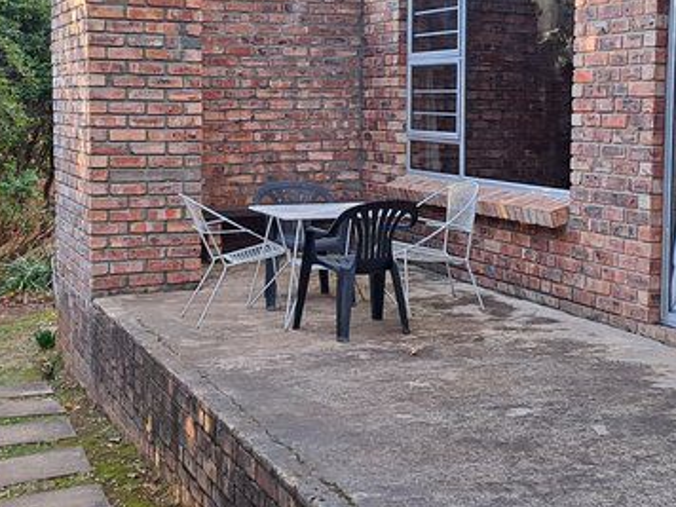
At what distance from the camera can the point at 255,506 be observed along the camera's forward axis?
3956 mm

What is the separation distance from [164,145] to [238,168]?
58.9 inches

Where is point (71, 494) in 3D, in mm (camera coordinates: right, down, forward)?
(-1319, 1190, 5336)

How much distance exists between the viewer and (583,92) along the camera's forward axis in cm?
617

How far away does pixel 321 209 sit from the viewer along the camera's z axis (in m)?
6.66

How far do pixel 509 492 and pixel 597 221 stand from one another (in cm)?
294

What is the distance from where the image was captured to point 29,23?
12293 millimetres

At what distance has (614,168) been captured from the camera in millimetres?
5900

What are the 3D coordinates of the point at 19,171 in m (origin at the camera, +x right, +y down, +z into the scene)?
(-3.64, -0.95, 12.15)

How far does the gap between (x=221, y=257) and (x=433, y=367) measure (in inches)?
73.8

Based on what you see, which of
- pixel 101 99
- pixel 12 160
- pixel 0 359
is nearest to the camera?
pixel 101 99

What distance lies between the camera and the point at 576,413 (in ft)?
14.2

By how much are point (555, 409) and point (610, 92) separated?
2.28 meters

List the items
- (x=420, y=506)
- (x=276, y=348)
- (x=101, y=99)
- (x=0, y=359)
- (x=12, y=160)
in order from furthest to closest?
(x=12, y=160), (x=0, y=359), (x=101, y=99), (x=276, y=348), (x=420, y=506)

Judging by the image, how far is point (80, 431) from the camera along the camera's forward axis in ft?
21.4

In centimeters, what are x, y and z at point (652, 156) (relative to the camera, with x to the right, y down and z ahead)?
(170, -53, 560)

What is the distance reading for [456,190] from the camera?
23.2 feet

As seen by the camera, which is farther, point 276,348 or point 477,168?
point 477,168

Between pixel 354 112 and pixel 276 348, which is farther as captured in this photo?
pixel 354 112

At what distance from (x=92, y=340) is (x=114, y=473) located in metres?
1.58

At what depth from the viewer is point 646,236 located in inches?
223

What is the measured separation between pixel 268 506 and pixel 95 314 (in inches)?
134

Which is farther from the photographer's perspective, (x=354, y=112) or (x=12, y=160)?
(x=12, y=160)
